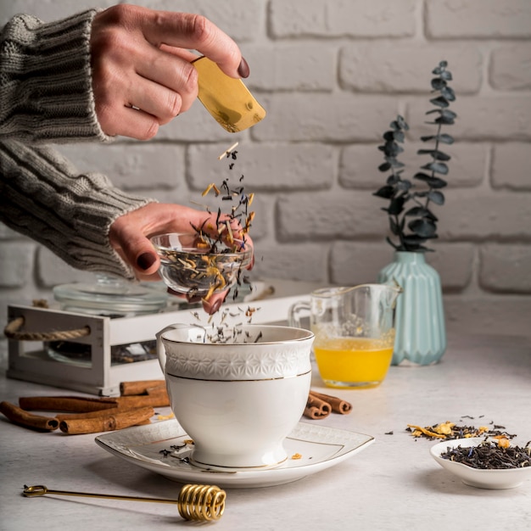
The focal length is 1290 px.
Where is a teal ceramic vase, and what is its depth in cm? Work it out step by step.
Position in the image: (416, 310)
Edges: (409, 252), (423, 365)
Size in the image = √((423 − 409)² + (365 − 252)²) = 114 px
Actual size ≈ 10.4 cm
Depth = focal length × actual size ÷ size in the image = 1290 × 10.4 ÷ 114 = 117.7 cm
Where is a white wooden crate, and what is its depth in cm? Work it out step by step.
Position in the image: (103, 341)
Edges: (9, 361), (304, 298)
Size in the image = √((304 − 9)² + (361 − 298)²) = 302 px
Actual size ≈ 24.9 cm
Depth = focal length × actual size ÷ size in the image = 1290 × 24.9 ÷ 302 = 106.4 cm
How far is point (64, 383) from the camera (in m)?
1.068
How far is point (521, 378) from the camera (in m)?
1.106
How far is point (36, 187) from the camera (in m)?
1.125
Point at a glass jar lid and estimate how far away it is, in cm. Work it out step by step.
Position in the image: (110, 297)
Edges: (53, 295), (167, 299)
Size in the image = √((167 − 53)² + (299 − 295)²) = 114 px
Actual size ≈ 9.7 cm
Depth = focal length × actual size ÷ size in the image = 1290 × 9.7 ÷ 114 = 109.8 cm
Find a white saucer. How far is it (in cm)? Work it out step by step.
Position in the image: (177, 466)
Edges: (96, 440), (371, 443)
Size in the image = √((371 − 96)² + (443 − 440)²) = 275 px
Actual size ≈ 17.8 cm
Depth = focal length × actual size ÷ size in the image = 1290 × 17.8 ÷ 275 = 83.5 cm
